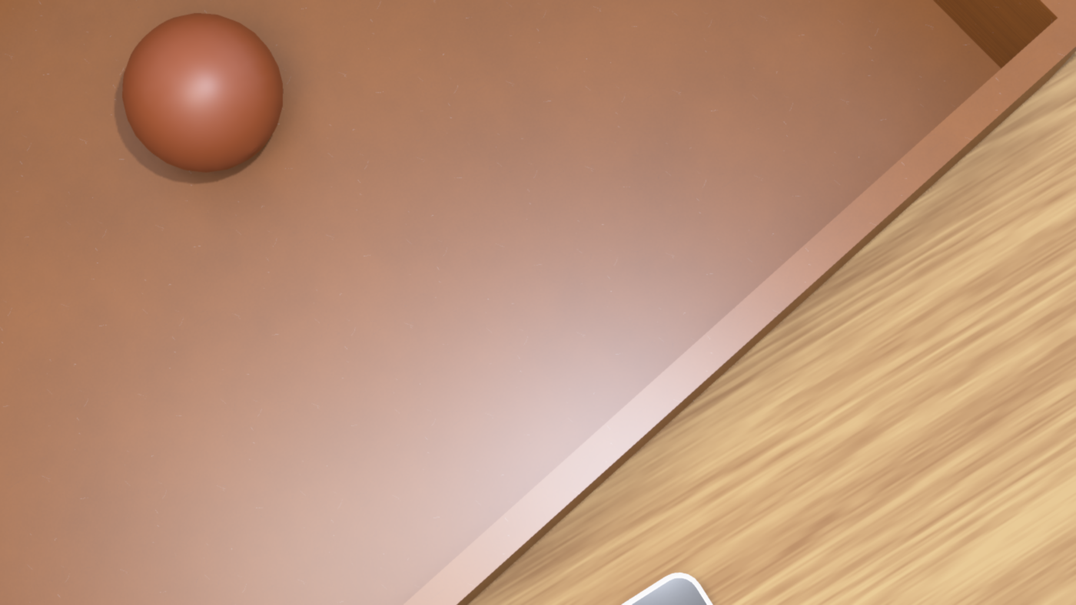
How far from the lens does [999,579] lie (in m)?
0.713

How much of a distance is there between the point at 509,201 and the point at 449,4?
0.095m

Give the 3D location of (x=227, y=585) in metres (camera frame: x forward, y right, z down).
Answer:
(0.708, -0.130, 0.118)

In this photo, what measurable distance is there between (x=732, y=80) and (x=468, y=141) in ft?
0.396

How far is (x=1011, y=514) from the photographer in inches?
28.30

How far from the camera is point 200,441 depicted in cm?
72.0

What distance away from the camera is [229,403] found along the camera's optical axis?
2.372ft

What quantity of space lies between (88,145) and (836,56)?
33.4 centimetres

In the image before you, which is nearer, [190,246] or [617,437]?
[617,437]

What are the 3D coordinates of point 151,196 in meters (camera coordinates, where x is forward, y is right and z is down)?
(0.741, -0.169, -0.046)

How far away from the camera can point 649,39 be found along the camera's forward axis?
75.6 centimetres

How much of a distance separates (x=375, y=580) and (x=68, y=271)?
0.189 meters

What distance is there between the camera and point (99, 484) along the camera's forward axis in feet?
2.349

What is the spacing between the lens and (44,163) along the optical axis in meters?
0.743

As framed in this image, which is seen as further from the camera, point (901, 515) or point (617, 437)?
point (901, 515)

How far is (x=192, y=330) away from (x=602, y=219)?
0.184 meters

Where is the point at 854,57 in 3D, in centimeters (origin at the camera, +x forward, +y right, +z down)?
(75.5, 14.1, -10.9)

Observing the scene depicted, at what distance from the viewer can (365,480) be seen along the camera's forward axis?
71.7cm

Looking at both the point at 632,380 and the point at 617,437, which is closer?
the point at 617,437

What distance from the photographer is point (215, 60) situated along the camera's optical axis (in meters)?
0.685

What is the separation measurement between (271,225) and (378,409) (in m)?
0.094
